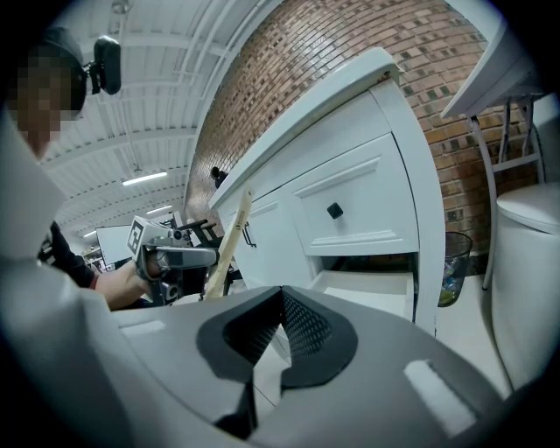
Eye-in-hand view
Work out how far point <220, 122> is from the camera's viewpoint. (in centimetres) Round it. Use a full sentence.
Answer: The distance between the lens and point <220, 122> is 133 centimetres.
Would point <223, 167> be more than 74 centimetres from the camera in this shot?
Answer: Yes
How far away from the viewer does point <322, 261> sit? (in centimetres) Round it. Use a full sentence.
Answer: The z-distance from the camera to point <322, 261> is 42 centimetres.
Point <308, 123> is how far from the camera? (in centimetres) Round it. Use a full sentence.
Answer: Measured from the camera, point <308, 123> is 25 centimetres away.
